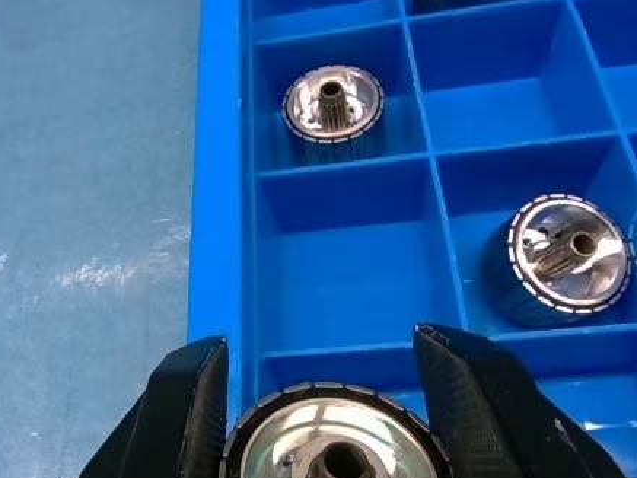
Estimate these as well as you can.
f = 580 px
Less than 24 inches from the camera: is that where point <8, 96> is? -> Yep
Which of these is closer to the viewer: point <503, 228> or point <177, 249>? -> point <503, 228>
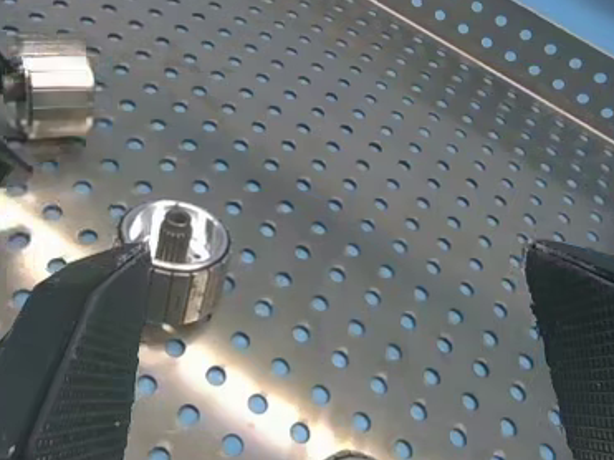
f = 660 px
Less than 30 inches from the camera: is that where point <439, 176> is? -> Yep
Which of these is closer to the viewer: point <186, 191> or point <103, 15>? -> point <186, 191>
